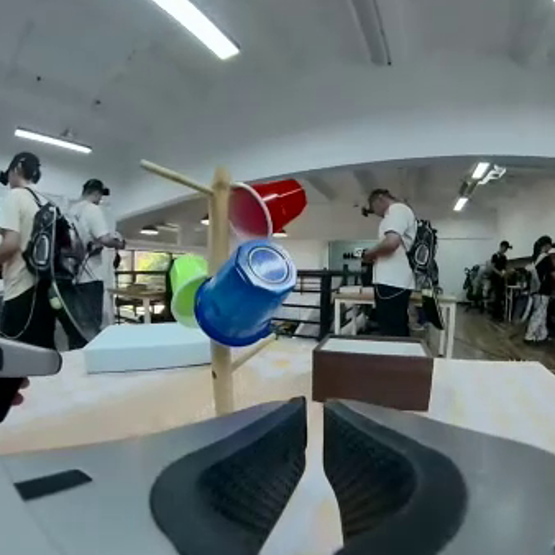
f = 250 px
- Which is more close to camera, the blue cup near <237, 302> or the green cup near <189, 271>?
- I'd say the blue cup.
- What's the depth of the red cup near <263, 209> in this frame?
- The camera is 10.6 inches from the red cup near <263, 209>.
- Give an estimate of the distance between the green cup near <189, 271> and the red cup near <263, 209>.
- Around 4.2 inches.
